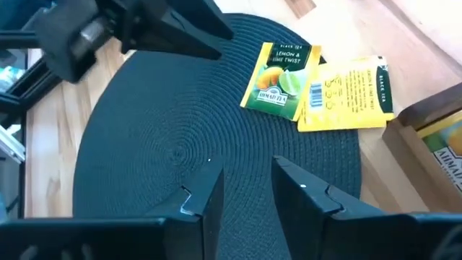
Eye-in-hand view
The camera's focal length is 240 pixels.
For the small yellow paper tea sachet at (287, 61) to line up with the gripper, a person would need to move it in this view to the left.
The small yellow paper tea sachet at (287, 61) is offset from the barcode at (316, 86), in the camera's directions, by 2.2 centimetres to the left, 2.9 centimetres up and 1.9 centimetres forward.
